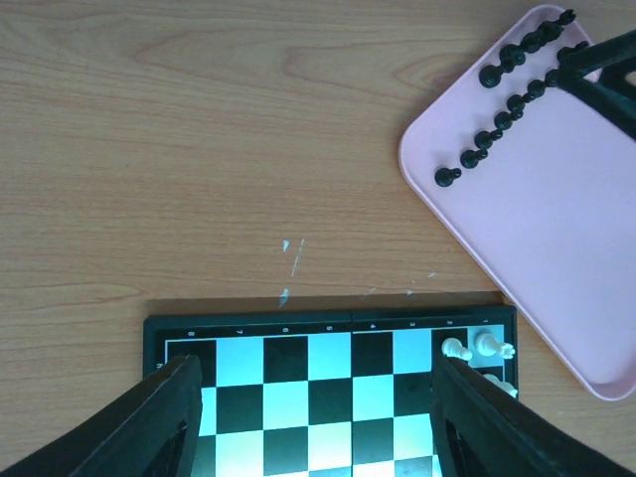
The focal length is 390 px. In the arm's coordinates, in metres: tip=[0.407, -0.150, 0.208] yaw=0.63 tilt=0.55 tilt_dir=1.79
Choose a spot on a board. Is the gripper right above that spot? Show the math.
Board: at (316, 395)
Spot straight below the gripper: (253, 304)
Error right in the image ≈ 0.044 m
Error up in the image ≈ -0.063 m
Image right, in the arm's axes = (cos(yaw), sin(yaw)) = (cos(0.63), sin(0.63)) = (0.808, 0.589)
Image up, in the arm's axes = (-sin(yaw), cos(yaw)) = (-0.589, 0.808)
Move = error right × image right + error up × image up = 0.044 × (0.808, 0.589) + (-0.063) × (-0.589, 0.808) = (0.073, -0.025) m
Goal = tip + move = (0.407, -0.150) + (0.073, -0.025) = (0.480, -0.175) m
Length of the move = √(0.073² + (-0.025)²) = 0.077 m
Lined up (within 0.02 m)? 0.077 ≥ 0.02, so no
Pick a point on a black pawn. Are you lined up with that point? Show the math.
Black pawn: at (444, 176)
Spot straight below the gripper: (253, 304)
Error right in the image ≈ 0.150 m
Error up in the image ≈ 0.099 m
Image right, in the arm's axes = (cos(yaw), sin(yaw)) = (cos(0.63), sin(0.63)) = (0.808, 0.589)
Image up, in the arm's axes = (-sin(yaw), cos(yaw)) = (-0.589, 0.808)
Move = error right × image right + error up × image up = 0.150 × (0.808, 0.589) + 0.099 × (-0.589, 0.808) = (0.063, 0.168) m
Goal = tip + move = (0.407, -0.150) + (0.063, 0.168) = (0.470, 0.018) m
Length of the move = √(0.063² + 0.168²) = 0.179 m
Lined up (within 0.02 m)? 0.179 ≥ 0.02, so no
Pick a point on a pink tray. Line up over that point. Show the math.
Pink tray: at (544, 213)
Spot straight below the gripper: (253, 304)
Error right in the image ≈ 0.252 m
Error up in the image ≈ 0.075 m
Image right, in the arm's axes = (cos(yaw), sin(yaw)) = (cos(0.63), sin(0.63)) = (0.808, 0.589)
Image up, in the arm's axes = (-sin(yaw), cos(yaw)) = (-0.589, 0.808)
Move = error right × image right + error up × image up = 0.252 × (0.808, 0.589) + 0.075 × (-0.589, 0.808) = (0.159, 0.209) m
Goal = tip + move = (0.407, -0.150) + (0.159, 0.209) = (0.566, 0.059) m
Length of the move = √(0.159² + 0.209²) = 0.263 m
Lined up before moving (within 0.02 m)? 0.263 ≥ 0.02, so no
